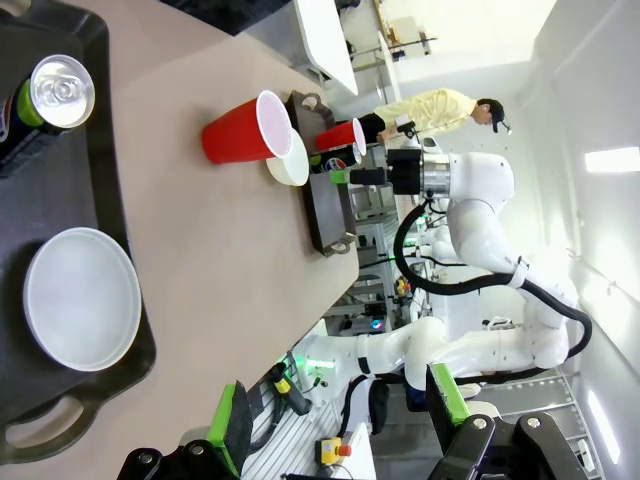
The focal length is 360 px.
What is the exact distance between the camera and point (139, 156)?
1.312ft

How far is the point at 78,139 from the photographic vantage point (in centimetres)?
30.9

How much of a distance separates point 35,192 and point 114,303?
0.428 feet

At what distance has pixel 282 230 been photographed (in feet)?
2.41

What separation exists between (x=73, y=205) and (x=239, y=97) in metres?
0.43

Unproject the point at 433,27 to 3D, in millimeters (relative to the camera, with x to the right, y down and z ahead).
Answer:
(1445, -2620, 3596)

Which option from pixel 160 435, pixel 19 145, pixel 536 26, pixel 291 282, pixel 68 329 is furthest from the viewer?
pixel 536 26

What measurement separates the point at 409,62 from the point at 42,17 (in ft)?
14.36

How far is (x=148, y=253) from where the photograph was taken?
40.0 cm

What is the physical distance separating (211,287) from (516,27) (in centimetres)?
467.3

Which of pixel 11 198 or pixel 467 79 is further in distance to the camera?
pixel 467 79

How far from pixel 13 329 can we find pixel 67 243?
0.09m

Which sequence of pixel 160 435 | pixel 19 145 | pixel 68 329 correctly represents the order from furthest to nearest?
pixel 160 435 > pixel 68 329 > pixel 19 145

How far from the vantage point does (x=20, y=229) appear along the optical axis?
0.796ft

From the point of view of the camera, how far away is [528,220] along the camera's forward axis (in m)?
4.18

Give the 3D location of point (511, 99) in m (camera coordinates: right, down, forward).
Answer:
(2.589, -1.925, 3.944)

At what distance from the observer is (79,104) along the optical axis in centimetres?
19.3

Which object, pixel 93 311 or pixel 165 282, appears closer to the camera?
pixel 93 311

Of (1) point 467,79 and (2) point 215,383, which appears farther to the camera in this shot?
(1) point 467,79

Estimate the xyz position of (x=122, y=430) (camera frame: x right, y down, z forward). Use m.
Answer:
(-0.210, 0.202, 0.329)

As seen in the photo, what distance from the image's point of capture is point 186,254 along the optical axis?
18.29 inches

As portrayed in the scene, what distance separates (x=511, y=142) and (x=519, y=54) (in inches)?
45.76

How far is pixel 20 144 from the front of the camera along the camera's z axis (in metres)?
0.19
